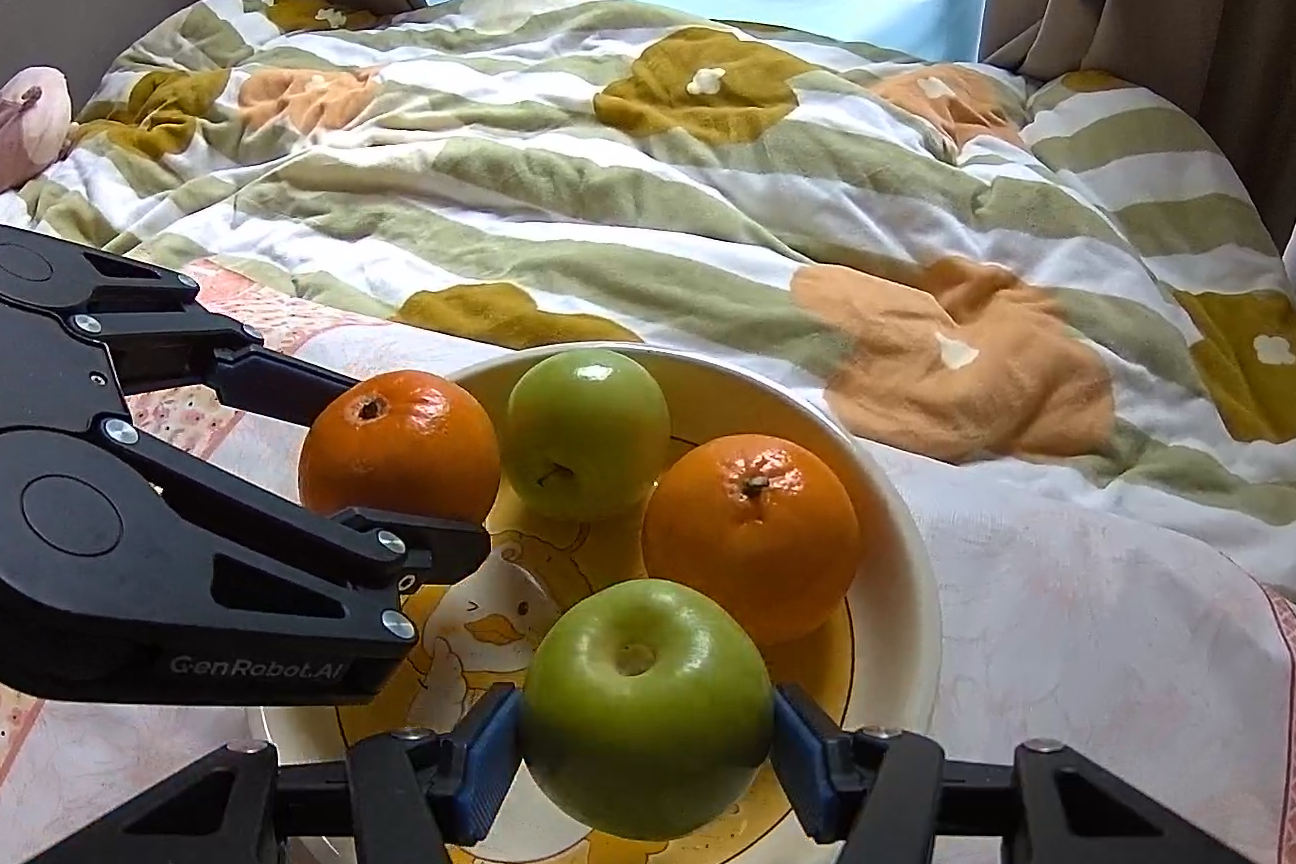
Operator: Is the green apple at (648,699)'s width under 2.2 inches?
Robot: yes
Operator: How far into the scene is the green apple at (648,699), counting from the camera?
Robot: ~4.6 inches
